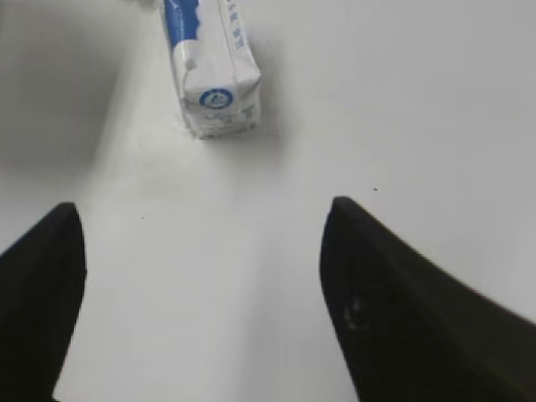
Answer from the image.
**Question:** How far ahead of the fingertips, along the gripper's axis, is the milk located at (209, 43)?
**Answer:** 10.5 cm.

**Question:** Is the gripper lined up with the milk located at (209, 43) to within 1 cm?
**Answer:** No.

